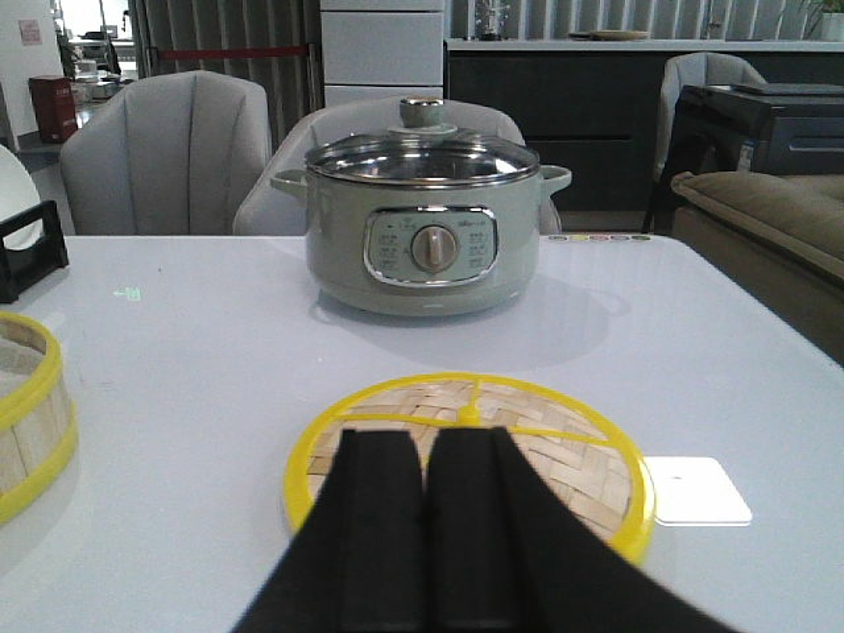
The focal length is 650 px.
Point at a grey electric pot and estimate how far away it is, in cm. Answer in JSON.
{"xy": [423, 207], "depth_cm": 56.1}
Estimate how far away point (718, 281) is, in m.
0.734
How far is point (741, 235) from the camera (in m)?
1.391
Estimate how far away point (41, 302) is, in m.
0.667
